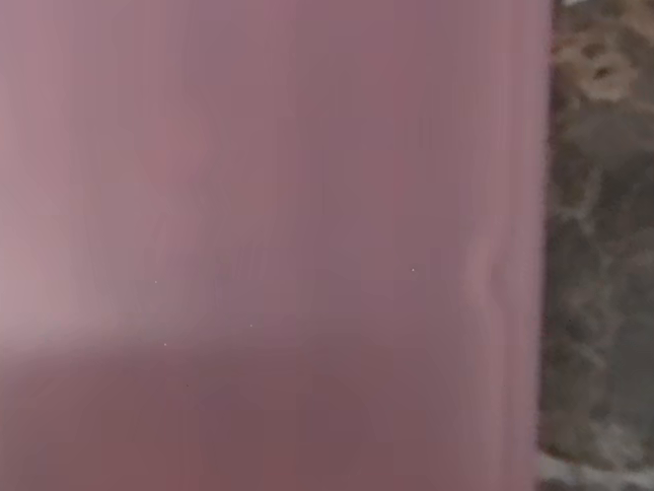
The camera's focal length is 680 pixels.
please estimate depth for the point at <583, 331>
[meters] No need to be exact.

0.10 m from the camera.

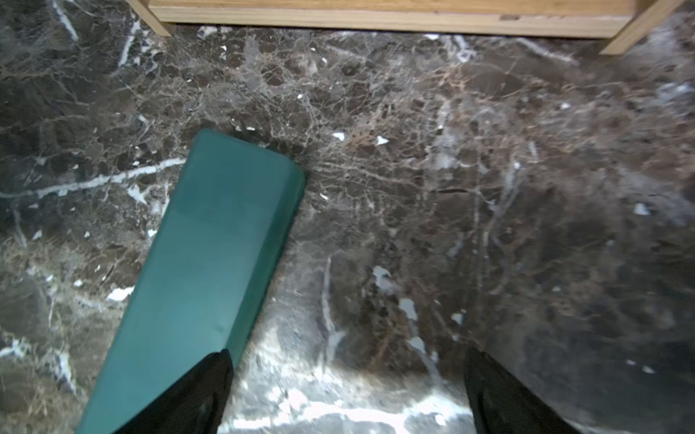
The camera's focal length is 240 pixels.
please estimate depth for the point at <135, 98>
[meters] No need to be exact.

0.20 m from the camera.

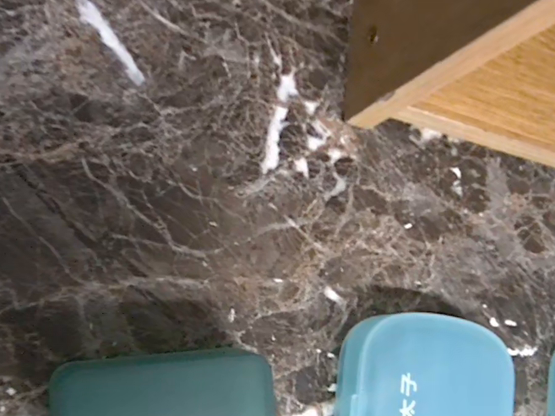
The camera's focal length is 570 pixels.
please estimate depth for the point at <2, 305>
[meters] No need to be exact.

0.17 m from the camera.

